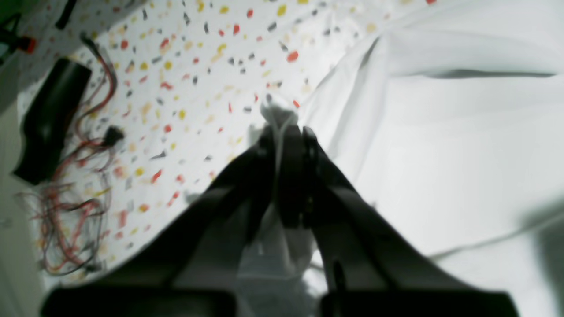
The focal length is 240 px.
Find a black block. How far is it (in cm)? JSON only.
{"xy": [53, 118], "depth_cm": 33.0}
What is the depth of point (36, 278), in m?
0.35
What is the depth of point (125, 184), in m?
0.32
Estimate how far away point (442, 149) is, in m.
0.21
